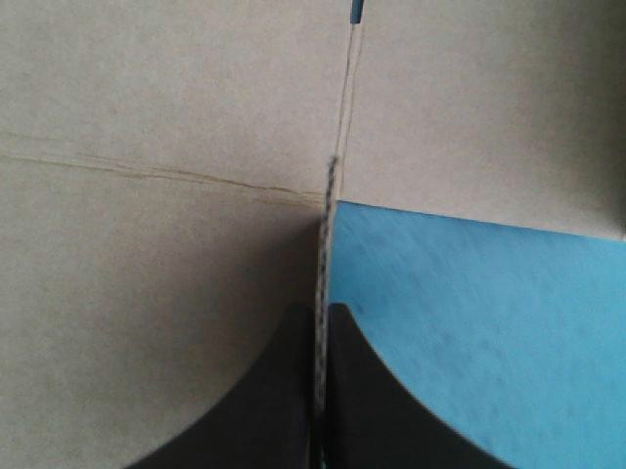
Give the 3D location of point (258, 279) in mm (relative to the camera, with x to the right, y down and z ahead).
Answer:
(-18, 24, 170)

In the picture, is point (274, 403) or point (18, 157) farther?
point (18, 157)

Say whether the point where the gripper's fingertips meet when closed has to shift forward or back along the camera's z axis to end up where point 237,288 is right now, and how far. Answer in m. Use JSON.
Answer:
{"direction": "forward", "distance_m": 0.047}

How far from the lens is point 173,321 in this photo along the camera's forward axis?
168 millimetres

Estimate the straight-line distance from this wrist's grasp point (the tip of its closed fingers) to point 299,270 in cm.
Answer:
5.0

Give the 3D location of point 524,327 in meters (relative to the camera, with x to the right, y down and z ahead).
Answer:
(0.078, 0.042, 0.179)

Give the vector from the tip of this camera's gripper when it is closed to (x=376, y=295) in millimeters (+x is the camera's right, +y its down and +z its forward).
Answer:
(22, -2, 51)

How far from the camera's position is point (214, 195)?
0.167 metres

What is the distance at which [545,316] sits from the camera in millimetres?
179

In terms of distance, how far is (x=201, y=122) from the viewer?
165 millimetres

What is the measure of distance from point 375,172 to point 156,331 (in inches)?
3.70

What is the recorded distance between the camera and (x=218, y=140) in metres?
0.166

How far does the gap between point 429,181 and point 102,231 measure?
115 mm

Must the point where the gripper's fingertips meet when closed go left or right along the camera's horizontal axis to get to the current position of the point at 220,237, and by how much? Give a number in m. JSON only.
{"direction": "left", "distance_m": 0.033}

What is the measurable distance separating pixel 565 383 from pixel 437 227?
0.076 metres

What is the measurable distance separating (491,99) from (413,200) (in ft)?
0.151

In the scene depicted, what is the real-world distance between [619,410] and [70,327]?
7.90 inches

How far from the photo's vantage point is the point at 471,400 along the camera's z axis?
7.02 inches

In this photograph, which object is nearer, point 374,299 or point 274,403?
point 274,403

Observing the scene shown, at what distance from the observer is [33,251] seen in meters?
0.162

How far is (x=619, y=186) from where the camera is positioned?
0.180m

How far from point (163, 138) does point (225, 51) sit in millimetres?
36

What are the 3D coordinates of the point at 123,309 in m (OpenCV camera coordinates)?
(-0.064, 0.033, 0.167)

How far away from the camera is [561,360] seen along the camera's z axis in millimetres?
180
